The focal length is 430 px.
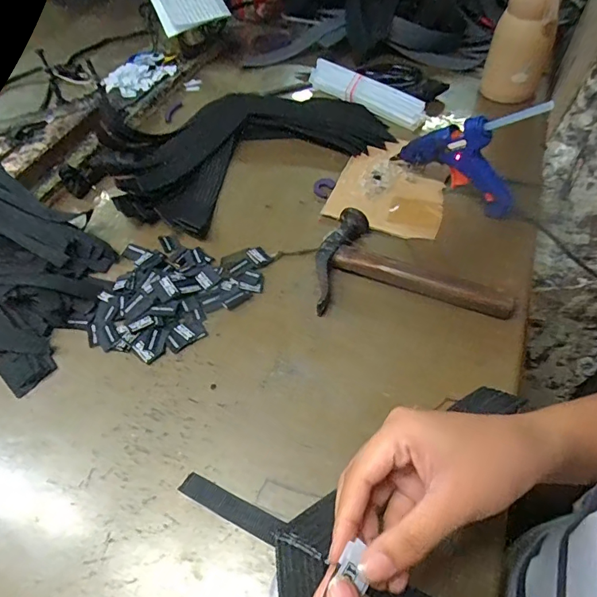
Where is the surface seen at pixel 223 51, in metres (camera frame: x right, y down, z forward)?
(-0.127, -0.414, 0.731)

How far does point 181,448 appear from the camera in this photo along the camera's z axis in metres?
0.34

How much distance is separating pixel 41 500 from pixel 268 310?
23.3 cm

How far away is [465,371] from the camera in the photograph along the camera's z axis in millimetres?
377

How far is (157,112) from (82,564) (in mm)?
581

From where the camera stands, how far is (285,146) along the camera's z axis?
0.57 metres

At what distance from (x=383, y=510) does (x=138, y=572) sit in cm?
17.2

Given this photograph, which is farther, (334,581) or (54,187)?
(54,187)

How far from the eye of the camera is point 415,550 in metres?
0.21

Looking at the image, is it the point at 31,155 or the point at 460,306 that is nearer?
the point at 460,306

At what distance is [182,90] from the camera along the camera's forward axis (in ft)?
2.25

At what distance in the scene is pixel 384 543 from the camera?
216 millimetres

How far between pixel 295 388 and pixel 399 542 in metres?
0.17

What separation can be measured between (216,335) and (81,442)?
138mm

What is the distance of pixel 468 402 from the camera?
0.36 m

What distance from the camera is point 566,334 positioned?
2.208ft

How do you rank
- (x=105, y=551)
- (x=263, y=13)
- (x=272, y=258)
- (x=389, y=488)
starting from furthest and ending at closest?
(x=263, y=13) → (x=272, y=258) → (x=105, y=551) → (x=389, y=488)

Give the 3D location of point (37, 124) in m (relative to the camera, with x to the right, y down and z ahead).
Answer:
(-0.339, -0.227, 0.568)

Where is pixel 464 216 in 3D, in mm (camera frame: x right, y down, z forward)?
(185, -91, 481)

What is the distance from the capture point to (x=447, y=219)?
1.582 feet

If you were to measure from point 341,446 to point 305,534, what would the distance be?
66 millimetres

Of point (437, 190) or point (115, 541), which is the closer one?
point (115, 541)

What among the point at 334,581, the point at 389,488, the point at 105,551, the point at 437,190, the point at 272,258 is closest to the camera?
the point at 334,581
